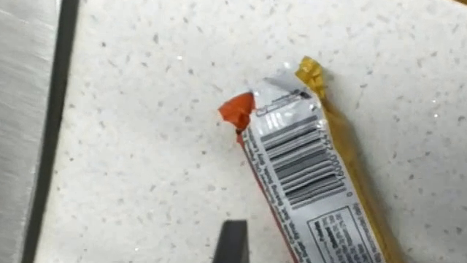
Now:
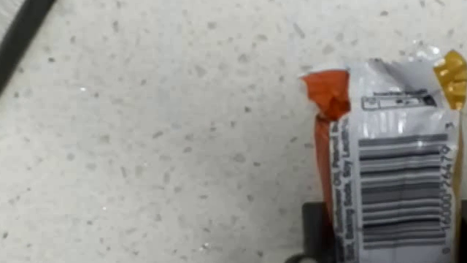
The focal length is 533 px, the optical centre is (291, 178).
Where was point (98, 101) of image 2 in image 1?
[108, 177]
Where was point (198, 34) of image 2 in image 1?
[153, 113]
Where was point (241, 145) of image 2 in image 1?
[208, 178]
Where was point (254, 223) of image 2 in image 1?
hidden
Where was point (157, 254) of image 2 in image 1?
out of view
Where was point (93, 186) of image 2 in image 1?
[123, 236]
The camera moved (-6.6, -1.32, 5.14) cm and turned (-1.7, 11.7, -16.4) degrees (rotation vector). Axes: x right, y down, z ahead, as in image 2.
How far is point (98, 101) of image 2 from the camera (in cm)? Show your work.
Match in image 1: (108, 177)
Lens distortion: small
Without the rotation = (108, 177) rotated by (1.7, -11.7, 16.4) degrees = (-13, 87)
Shift in x = -13 - 98 = -111 px
Pixels from centre = -13 - 291 = -304 px
Depth = (focal length * move right - pixels from centre * move ahead) / shift = (533 * (-6.6) - (-304) * 5.14) / (-111) = (-3517.8 - (-1562.56)) / (-111) = -1955.24 / (-111) = 17.6 cm
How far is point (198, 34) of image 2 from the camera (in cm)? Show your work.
Match in image 1: (153, 113)
Lens distortion: small
Without the rotation = (153, 113) rotated by (1.7, -11.7, 16.4) degrees = (58, 36)
Shift in x = 58 - 198 = -140 px
Pixels from centre = 58 - 291 = -233 px
Depth = (focal length * move right - pixels from centre * move ahead) / shift = (533 * (-6.6) - (-233) * 5.14) / (-140) = (-3517.8 - (-1197.62)) / (-140) = -2320.18 / (-140) = 16.6 cm
